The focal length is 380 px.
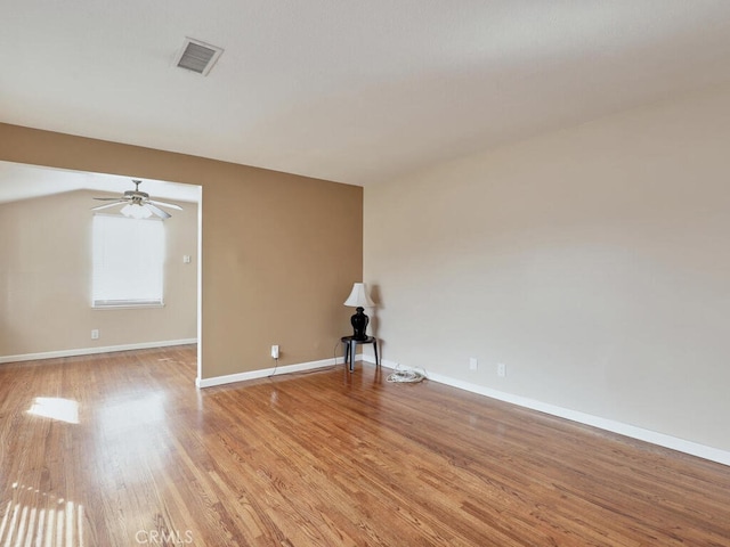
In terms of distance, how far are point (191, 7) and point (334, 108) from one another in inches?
50.6

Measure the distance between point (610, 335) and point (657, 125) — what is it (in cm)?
163

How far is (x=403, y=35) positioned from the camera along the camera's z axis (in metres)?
2.03

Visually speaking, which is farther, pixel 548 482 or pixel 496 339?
pixel 496 339

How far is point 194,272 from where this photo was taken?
6.72 meters

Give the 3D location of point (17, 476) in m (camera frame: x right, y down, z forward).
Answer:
(-2.12, 1.24, 2.31)

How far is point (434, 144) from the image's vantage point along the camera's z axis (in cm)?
375

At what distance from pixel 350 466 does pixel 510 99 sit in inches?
111

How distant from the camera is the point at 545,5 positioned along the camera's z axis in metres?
1.81

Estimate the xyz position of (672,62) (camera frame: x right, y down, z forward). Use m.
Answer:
(1.85, -1.27, 2.28)

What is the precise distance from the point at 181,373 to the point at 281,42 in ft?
13.6

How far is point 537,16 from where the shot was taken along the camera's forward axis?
189cm

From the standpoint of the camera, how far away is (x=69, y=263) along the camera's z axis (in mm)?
5555

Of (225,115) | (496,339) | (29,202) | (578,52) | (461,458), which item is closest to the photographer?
(578,52)

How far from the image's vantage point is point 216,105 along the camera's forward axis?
2.87 m

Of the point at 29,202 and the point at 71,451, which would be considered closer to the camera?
the point at 71,451

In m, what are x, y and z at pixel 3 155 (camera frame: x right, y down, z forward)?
(-3.06, -1.00, 3.22)

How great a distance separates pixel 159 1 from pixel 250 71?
655mm

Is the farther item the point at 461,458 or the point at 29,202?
the point at 29,202

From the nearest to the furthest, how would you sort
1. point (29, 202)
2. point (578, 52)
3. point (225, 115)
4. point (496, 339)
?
point (578, 52)
point (225, 115)
point (496, 339)
point (29, 202)

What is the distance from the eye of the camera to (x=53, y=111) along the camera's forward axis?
2963mm

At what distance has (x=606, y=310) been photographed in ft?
10.1

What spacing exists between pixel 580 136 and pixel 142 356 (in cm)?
625
